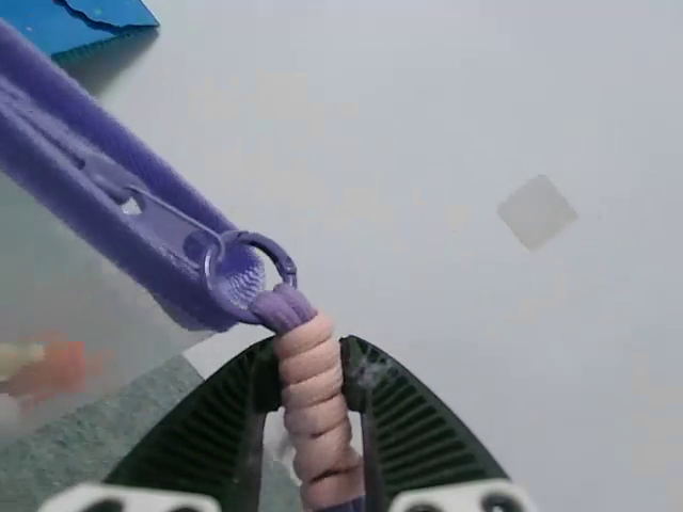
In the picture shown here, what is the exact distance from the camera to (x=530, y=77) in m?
0.461

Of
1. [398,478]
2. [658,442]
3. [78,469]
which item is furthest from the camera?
[658,442]

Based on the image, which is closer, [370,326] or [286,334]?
[286,334]

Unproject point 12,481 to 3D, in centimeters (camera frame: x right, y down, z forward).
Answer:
(-18.7, 12.4, 26.1)

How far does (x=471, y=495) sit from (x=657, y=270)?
0.465 meters

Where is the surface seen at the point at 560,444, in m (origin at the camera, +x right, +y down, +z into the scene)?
(0.201, 0.181, 0.467)

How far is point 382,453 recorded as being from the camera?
0.088m

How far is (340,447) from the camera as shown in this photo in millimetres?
105

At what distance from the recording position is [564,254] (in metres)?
0.461

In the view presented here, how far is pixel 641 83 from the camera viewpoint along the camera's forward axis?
0.450 metres

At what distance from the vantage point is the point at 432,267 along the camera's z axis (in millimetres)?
474

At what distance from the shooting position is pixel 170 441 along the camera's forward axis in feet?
0.277

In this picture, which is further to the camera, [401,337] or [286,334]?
[401,337]

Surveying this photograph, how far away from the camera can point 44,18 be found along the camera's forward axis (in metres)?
0.448

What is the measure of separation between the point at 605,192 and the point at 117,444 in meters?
0.463

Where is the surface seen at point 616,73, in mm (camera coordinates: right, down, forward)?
(247, -172, 453)

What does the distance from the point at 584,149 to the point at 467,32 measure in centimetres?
15.8

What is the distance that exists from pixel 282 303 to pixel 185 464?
0.042 metres

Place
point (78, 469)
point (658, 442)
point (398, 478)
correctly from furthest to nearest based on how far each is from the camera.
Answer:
point (658, 442), point (78, 469), point (398, 478)

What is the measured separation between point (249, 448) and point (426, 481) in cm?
3.3

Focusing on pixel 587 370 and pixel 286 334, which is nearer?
pixel 286 334

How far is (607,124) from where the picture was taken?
455 millimetres

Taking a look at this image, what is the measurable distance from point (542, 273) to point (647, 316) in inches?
4.04
